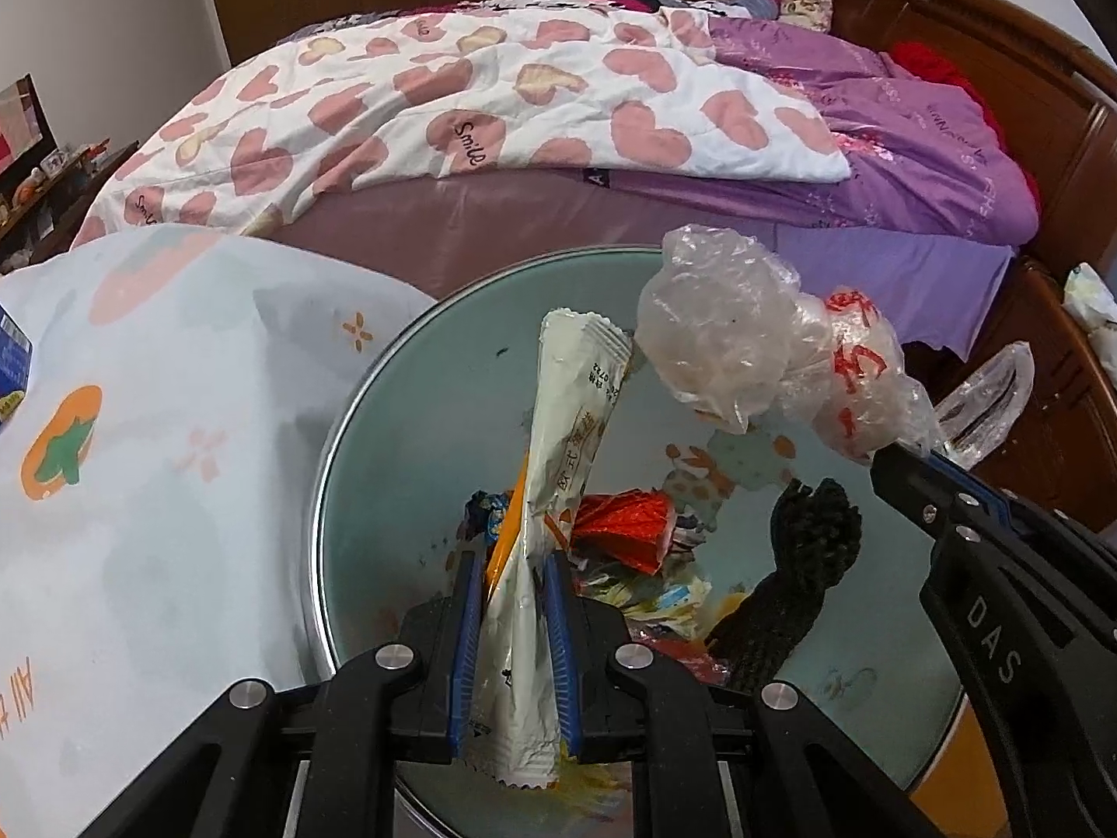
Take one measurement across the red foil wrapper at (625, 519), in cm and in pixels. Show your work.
True span ≈ 4.4 cm
Endpoints: (612, 557), (637, 489)
Span in the image = sqrt((637 - 612)^2 + (557 - 489)^2) = 72 px
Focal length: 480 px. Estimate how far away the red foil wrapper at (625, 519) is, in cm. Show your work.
Depth = focal length * true span / span in the image = 480 * 4.4 / 72 = 29.3 cm
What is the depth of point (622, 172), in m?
0.536
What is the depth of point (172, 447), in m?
0.124
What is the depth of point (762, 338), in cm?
9.3
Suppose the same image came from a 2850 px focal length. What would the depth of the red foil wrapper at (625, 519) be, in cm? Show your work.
Depth = focal length * true span / span in the image = 2850 * 4.4 / 72 = 174.2 cm
